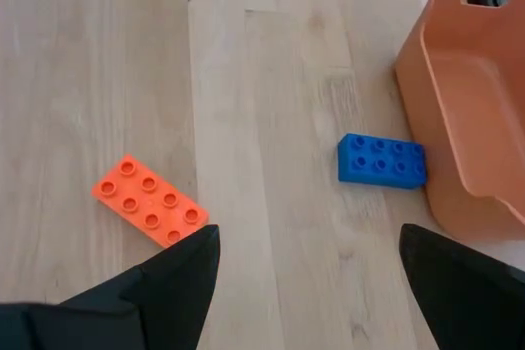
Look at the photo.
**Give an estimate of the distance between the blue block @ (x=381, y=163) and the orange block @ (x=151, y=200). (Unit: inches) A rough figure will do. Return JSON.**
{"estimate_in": 6}

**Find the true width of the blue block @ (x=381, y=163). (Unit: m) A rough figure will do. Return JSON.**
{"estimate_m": 0.03}

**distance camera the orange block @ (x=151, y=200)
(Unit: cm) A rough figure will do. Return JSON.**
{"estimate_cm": 19}

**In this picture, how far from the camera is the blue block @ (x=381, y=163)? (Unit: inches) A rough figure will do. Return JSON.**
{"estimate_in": 9}

